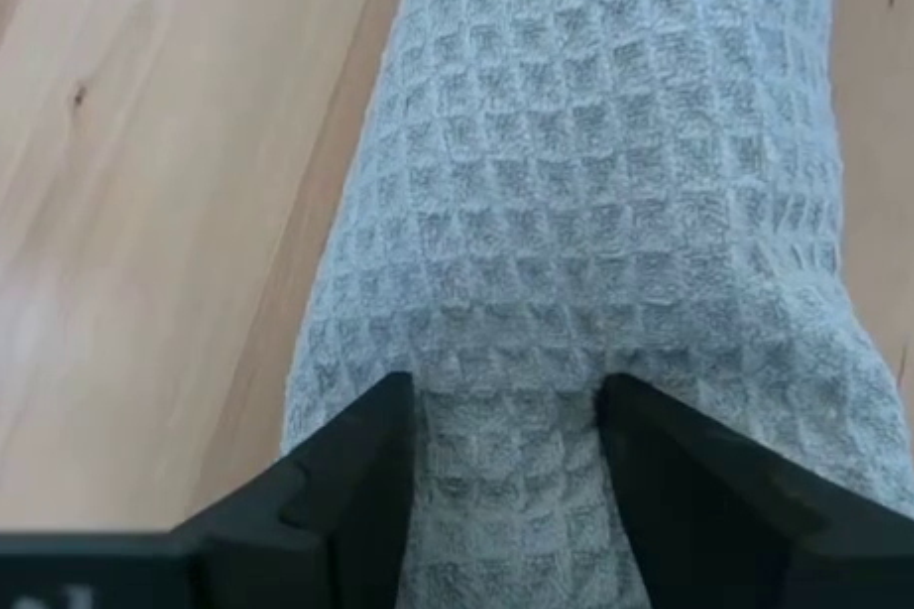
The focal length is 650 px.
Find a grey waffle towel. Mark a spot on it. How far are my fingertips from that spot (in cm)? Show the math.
Where the fingertips would meet: at (504, 420), depth ≈ 10.9 cm
Grey waffle towel: at (585, 231), depth ≈ 10.9 cm
Ahead = object depth − fingertip depth = 10.9 − 10.9 = 0.0 cm
Right of the fingertips ≈ 1.4 cm
Down from the fingertips ≈ -3.2 cm
Total distance = √(ahead² + right² + down²) = √(0.0² + 1.4² + (-3.2)²) = 3.5 cm
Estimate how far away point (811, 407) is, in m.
0.101
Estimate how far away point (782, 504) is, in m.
0.066
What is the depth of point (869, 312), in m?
0.123
